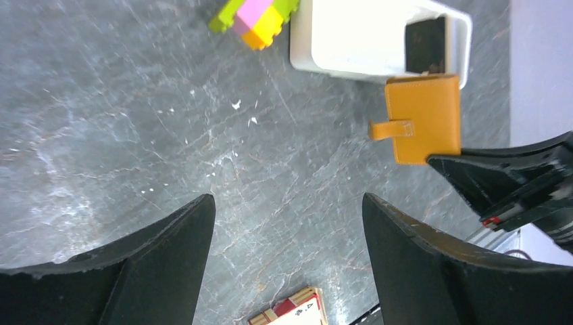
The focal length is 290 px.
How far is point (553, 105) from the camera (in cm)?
58.2
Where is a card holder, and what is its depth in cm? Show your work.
Location: (424, 118)
Edges: (413, 76), (416, 164)
Apparent span = √((416 - 413)² + (164 - 76)²) = 88 px
Actual span ≈ 10.3 cm
Distance from the camera = focal length · actual span / apparent span = 290 · 10.3 / 88 = 33.9 cm
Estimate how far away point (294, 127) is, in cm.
34.8
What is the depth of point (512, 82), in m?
0.610
